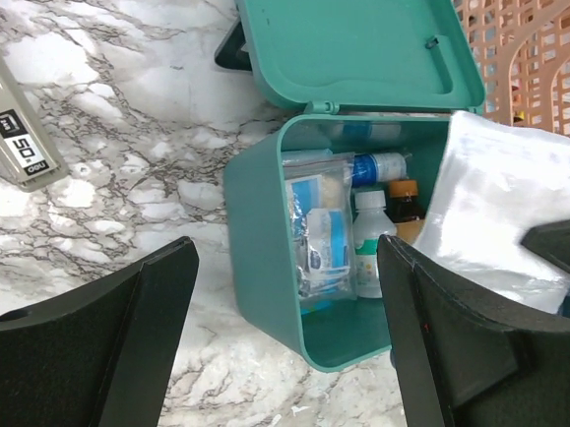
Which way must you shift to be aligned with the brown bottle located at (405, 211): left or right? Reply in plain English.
Right, I think.

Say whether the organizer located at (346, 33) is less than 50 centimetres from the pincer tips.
yes

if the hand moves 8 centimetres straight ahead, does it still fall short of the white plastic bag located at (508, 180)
no

